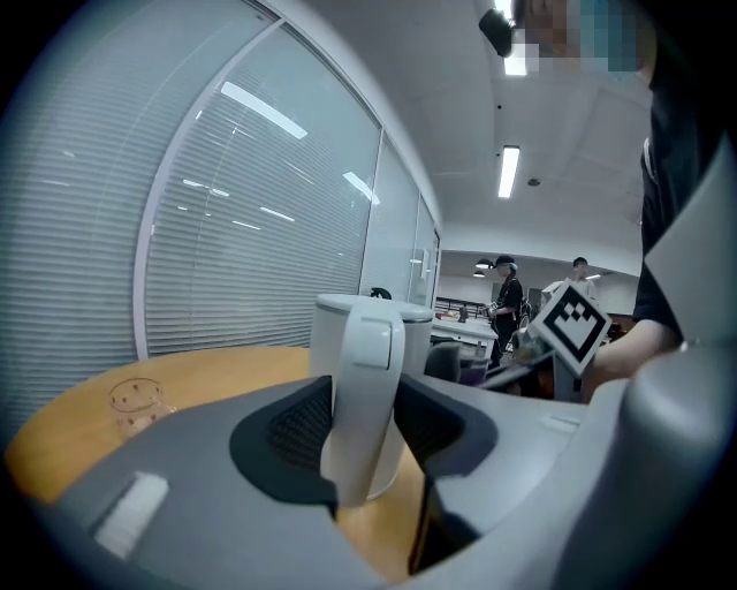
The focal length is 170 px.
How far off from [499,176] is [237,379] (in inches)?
171.88

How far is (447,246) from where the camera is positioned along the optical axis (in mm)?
4062

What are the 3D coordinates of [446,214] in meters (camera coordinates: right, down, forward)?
(2.023, -2.037, 4.033)

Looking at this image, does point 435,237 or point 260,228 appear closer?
point 260,228

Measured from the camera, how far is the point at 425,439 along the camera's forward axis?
0.250 ft

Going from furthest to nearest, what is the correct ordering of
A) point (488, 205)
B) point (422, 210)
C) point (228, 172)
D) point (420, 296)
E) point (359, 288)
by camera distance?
point (488, 205) > point (420, 296) > point (422, 210) > point (359, 288) > point (228, 172)

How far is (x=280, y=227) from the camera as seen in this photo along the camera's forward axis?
649mm

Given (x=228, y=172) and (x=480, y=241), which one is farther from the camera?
(x=480, y=241)

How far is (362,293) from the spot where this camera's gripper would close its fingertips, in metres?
1.13

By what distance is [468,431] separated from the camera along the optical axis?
50 millimetres

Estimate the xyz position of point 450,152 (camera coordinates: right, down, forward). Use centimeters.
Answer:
(145.5, -247.5, 237.5)

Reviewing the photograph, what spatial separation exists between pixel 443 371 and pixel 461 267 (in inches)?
191.39

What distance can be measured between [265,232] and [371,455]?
0.73 metres

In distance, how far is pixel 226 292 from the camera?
0.50 metres

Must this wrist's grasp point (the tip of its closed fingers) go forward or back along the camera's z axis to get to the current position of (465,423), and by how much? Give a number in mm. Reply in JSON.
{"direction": "back", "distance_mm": 56}

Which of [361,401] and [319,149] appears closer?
[361,401]

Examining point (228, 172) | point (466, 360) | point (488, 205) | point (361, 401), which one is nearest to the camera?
point (361, 401)

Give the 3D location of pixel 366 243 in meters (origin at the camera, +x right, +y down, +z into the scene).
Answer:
(-0.006, -0.356, 1.204)

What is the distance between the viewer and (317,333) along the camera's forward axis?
14.7 cm

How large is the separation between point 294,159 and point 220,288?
2.037 ft

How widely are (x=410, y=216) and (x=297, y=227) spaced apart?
159.9 cm

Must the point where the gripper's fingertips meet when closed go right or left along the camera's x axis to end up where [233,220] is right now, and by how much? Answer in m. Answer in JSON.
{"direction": "left", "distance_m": 0.470}

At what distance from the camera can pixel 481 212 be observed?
141.28 inches

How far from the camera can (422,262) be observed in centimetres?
260.7

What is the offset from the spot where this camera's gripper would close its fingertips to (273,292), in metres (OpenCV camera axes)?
(-0.395, -0.060, 0.555)

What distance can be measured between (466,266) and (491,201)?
177.2cm

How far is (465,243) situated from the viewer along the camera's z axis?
12.605 feet
